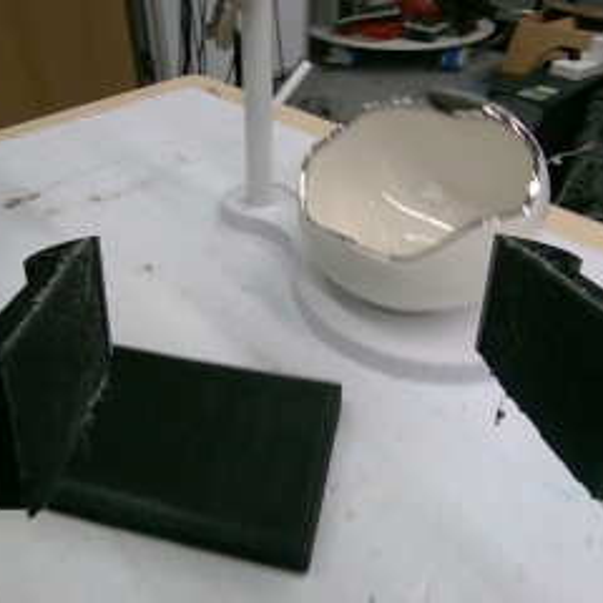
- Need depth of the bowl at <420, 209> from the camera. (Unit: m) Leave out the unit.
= 0.349
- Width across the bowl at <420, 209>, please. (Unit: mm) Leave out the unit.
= 126
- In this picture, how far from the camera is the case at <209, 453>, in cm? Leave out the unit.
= 24.6
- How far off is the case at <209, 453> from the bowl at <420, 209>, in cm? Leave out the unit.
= 20.7
